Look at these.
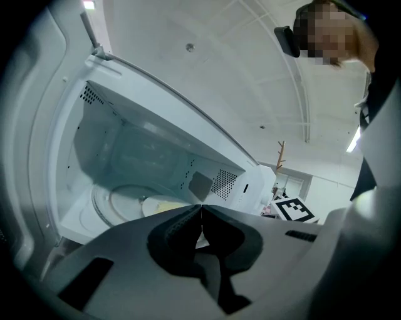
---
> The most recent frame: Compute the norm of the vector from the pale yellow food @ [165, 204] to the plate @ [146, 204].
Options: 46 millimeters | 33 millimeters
46 millimeters
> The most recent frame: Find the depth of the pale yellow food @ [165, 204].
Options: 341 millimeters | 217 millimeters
217 millimeters
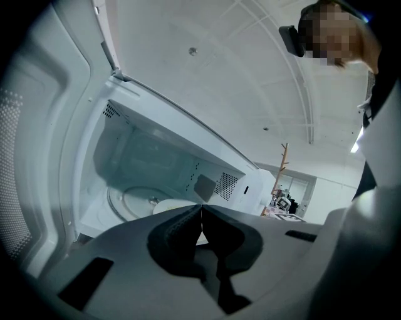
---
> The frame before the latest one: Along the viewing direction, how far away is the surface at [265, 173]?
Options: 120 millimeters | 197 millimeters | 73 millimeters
197 millimeters
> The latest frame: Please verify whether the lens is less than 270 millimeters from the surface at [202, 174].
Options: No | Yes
No
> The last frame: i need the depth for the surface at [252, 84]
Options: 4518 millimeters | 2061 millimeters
2061 millimeters
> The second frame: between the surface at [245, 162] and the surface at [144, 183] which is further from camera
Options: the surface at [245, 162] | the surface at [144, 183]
the surface at [144, 183]
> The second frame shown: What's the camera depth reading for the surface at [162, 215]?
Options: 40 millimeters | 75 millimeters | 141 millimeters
75 millimeters
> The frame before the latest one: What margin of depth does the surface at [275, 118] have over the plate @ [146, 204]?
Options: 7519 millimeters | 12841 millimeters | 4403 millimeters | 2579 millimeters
2579 millimeters
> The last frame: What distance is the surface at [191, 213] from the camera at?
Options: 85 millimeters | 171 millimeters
85 millimeters
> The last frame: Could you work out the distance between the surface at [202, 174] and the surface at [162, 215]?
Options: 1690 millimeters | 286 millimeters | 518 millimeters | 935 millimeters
286 millimeters
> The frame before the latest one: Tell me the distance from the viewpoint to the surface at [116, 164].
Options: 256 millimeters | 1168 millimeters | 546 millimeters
256 millimeters
